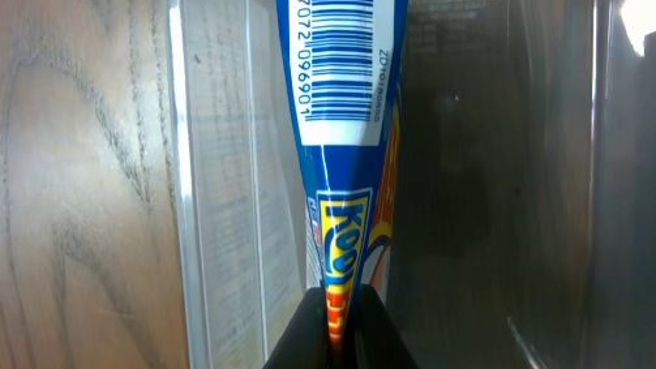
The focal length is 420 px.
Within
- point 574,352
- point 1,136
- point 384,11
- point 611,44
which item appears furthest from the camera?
point 1,136

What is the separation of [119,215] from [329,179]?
0.531ft

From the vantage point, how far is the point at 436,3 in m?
0.166

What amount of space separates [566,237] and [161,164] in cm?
18.1

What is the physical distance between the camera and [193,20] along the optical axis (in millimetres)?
184

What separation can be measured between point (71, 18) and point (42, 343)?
16.4 cm

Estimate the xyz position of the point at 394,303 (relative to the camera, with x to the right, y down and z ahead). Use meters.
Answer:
(0.030, 0.053, 0.191)

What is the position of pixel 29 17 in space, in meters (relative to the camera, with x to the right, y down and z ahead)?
(-0.139, -0.078, 0.197)

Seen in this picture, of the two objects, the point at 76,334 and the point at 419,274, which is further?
the point at 76,334

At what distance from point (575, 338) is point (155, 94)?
8.42 inches

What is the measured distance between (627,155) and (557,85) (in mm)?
40

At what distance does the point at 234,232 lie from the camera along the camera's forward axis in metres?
0.198

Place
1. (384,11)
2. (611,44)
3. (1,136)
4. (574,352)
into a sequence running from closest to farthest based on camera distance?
(384,11)
(611,44)
(574,352)
(1,136)

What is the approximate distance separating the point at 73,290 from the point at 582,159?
0.244 meters

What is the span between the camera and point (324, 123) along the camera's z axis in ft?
0.260

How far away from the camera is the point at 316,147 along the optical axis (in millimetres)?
80

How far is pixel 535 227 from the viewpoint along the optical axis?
0.175 meters

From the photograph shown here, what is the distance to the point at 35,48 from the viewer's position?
0.199 meters

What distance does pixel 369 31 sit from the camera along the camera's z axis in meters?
0.077

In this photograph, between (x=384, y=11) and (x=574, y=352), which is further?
(x=574, y=352)

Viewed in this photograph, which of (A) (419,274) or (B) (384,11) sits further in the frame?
(A) (419,274)

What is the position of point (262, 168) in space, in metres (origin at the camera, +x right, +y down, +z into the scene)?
(-0.029, -0.007, 0.190)

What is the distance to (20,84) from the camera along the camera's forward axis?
0.203 meters
